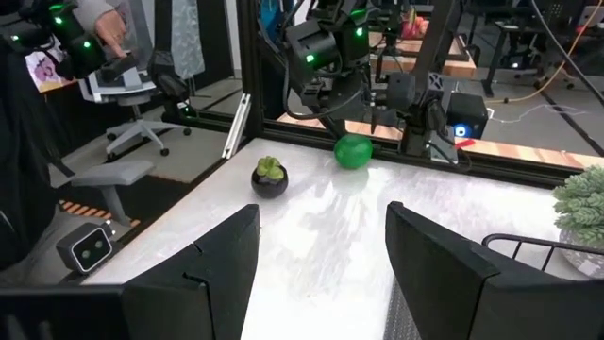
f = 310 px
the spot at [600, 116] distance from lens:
124.3 inches.
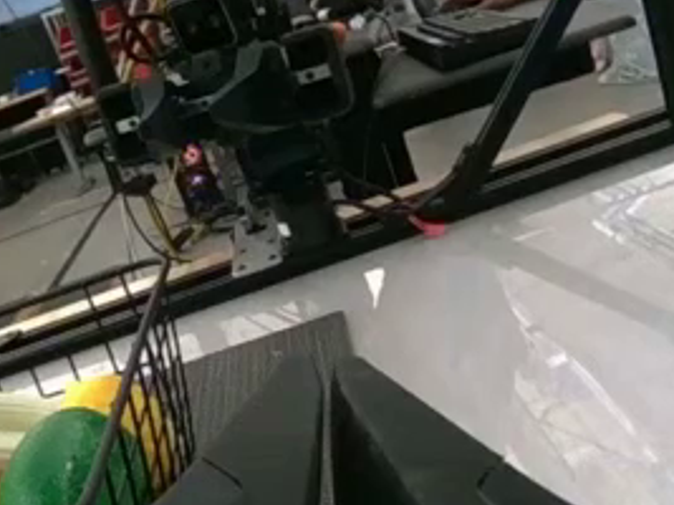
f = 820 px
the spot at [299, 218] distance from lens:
25.0 inches.
